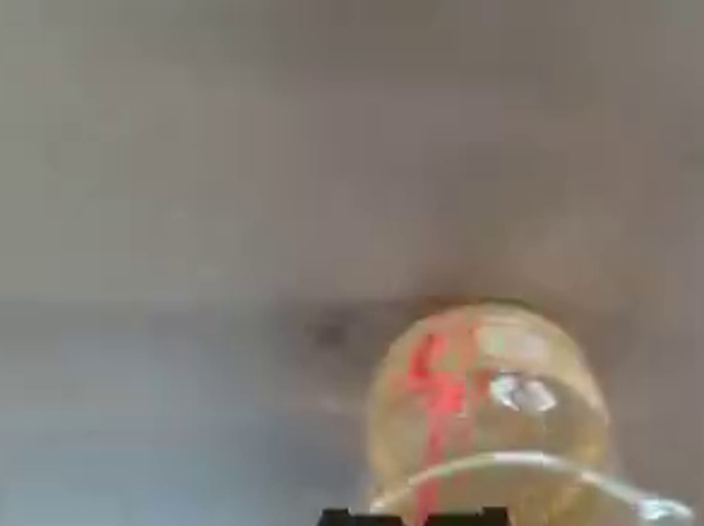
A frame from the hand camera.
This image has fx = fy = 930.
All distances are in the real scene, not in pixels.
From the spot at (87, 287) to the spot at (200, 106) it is 6.6 cm.
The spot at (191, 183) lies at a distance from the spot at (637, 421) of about 15.6 cm.
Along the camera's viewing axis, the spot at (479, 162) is 25.9 cm out.
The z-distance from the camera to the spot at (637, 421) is 28.9 cm.
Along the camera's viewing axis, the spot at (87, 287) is 28.4 cm out.
